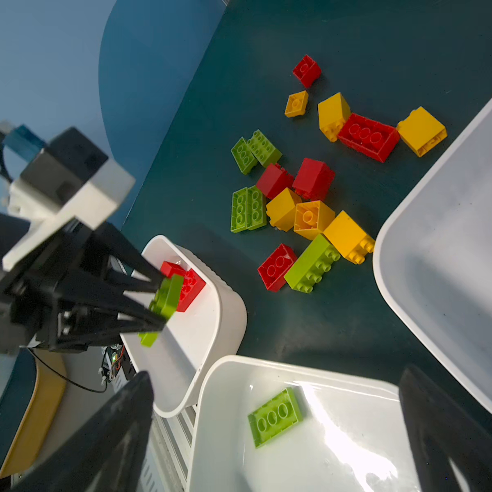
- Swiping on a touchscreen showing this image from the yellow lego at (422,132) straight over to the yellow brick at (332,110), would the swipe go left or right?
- left
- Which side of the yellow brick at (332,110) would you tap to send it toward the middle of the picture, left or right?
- right
